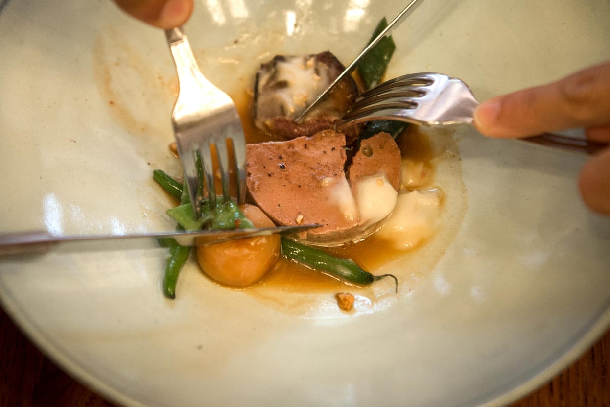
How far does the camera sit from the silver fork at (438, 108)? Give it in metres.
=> Its depth is about 0.254 m.
